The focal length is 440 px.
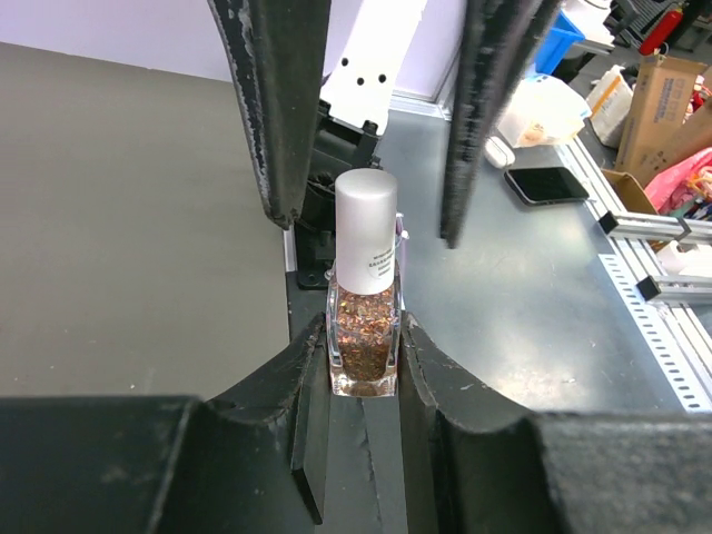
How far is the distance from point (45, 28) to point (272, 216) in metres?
0.666

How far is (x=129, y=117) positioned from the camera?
53.4 cm

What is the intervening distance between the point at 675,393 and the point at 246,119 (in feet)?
2.067

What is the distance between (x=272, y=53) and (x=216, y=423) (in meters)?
0.072

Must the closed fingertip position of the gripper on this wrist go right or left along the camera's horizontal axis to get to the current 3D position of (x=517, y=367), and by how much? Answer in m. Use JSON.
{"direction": "right", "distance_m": 0.173}

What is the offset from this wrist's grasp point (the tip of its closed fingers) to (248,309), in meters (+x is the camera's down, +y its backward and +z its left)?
(0.022, -0.279, 0.112)

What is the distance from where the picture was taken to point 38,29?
0.555 m

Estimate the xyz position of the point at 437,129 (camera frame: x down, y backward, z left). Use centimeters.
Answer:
(-23.1, -72.5, -12.7)

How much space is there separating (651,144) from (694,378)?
242.7 cm

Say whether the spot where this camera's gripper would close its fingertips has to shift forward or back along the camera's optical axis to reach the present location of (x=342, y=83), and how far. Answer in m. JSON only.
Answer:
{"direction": "forward", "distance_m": 0.230}

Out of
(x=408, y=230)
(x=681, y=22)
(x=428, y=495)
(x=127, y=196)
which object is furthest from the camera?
(x=681, y=22)

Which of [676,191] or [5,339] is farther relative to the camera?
[676,191]

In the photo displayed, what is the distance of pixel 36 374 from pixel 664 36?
534.1cm

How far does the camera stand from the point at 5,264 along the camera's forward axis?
1.256 feet

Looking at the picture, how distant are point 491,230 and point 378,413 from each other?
323mm

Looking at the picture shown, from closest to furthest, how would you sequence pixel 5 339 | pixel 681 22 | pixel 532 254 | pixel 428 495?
pixel 428 495 < pixel 5 339 < pixel 532 254 < pixel 681 22

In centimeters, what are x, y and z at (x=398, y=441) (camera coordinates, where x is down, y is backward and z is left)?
(15.6, -39.1, -3.3)

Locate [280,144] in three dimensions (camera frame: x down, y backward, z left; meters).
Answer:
(-0.027, -0.095, 0.018)

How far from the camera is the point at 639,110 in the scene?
7.974 feet

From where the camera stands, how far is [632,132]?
8.102 feet

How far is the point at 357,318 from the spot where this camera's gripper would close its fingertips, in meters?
0.035

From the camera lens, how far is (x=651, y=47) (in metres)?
4.089

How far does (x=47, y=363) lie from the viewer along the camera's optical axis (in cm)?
34.8

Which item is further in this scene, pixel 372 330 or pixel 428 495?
pixel 372 330

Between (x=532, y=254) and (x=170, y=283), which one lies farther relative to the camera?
(x=532, y=254)

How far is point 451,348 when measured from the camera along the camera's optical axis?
0.470m

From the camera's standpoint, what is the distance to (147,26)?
1.882ft
